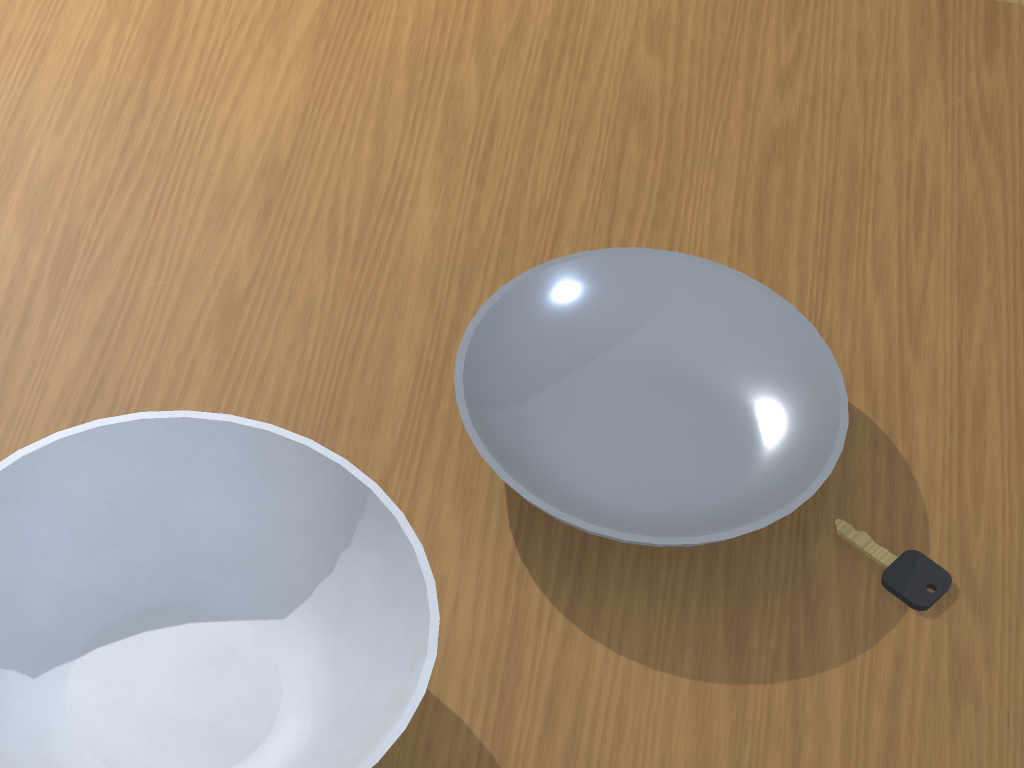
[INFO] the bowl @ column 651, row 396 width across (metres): 0.14
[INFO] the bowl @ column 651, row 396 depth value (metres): 0.89
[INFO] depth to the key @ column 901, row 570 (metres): 0.84
